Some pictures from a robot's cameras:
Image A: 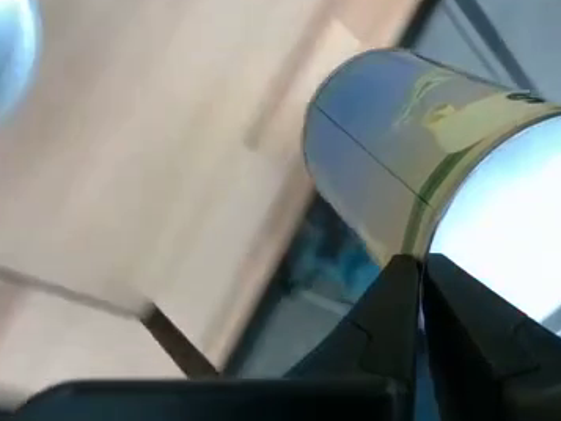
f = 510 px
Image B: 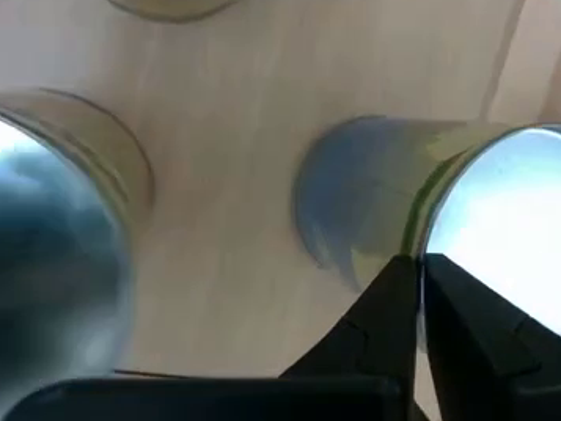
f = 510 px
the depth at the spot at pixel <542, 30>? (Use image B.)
~25.4 cm.
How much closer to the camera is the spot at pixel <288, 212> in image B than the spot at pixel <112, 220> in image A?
5.7 cm.
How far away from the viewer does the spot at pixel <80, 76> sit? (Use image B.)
~17.8 cm.
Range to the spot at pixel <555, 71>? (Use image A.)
~184.6 cm.
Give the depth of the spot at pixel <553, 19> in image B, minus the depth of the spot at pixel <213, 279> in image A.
-9.1 cm.
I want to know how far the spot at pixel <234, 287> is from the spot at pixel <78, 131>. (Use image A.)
~15.4 cm.
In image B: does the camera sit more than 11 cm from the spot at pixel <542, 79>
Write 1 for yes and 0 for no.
1
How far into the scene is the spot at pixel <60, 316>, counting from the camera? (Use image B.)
~9.6 cm.
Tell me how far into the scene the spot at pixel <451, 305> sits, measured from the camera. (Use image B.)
~7.7 cm.
